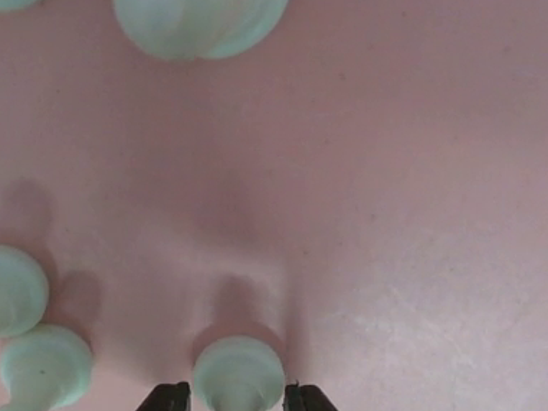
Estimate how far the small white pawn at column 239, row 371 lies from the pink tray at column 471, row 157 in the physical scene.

Around 49 mm

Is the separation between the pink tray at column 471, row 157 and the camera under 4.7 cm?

No

